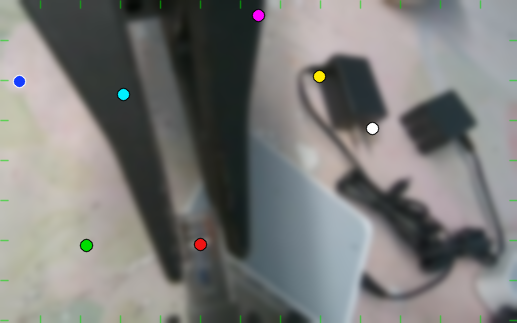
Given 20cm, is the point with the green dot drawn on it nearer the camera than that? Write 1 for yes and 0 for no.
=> 1
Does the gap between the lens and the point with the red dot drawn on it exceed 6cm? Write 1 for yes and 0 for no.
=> 1
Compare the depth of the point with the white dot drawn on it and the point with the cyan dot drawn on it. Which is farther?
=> point with the white dot drawn on it
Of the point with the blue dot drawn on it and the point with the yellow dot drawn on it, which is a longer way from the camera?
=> point with the yellow dot drawn on it
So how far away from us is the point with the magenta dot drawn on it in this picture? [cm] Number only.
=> 6.9
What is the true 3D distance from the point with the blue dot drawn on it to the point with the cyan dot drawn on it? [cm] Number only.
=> 16.4
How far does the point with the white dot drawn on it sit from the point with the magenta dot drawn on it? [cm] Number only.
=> 23.8
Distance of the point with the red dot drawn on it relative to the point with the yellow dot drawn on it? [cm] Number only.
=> 22.9
